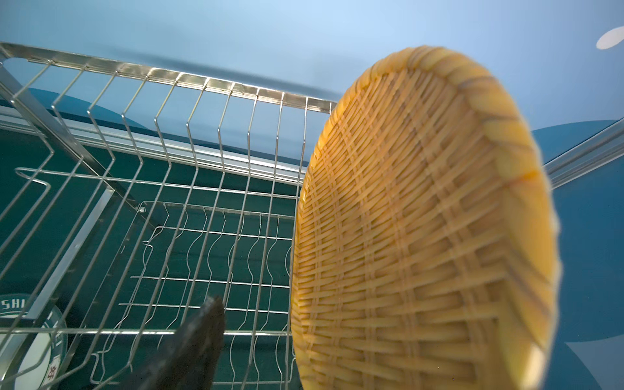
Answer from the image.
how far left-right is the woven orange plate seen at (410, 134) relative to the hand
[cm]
right: 4.6 cm
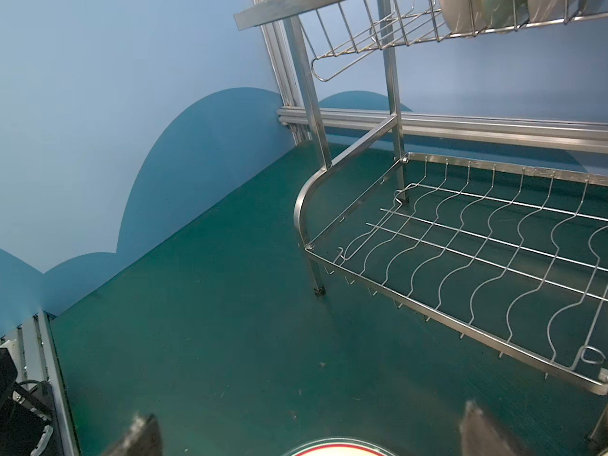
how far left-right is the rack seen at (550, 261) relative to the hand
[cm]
right: 30.1 cm
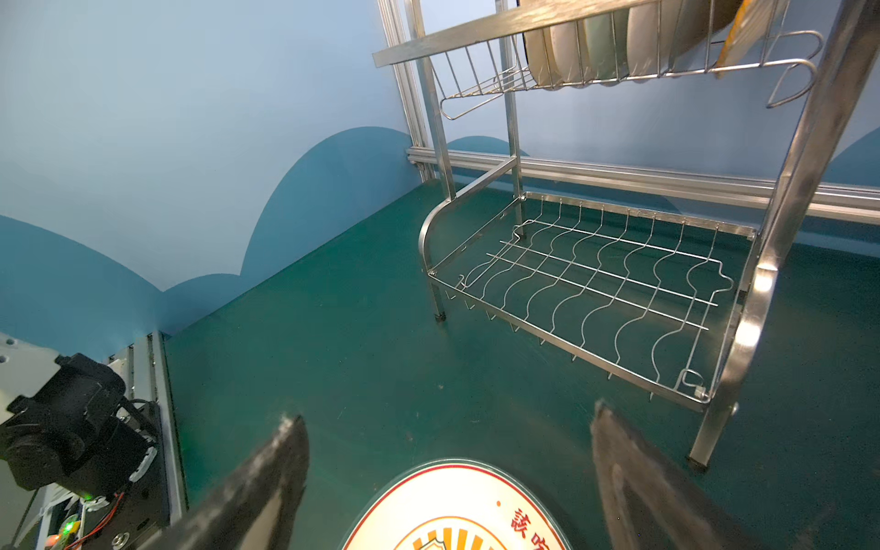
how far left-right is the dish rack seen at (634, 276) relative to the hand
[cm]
right: 27.7 cm
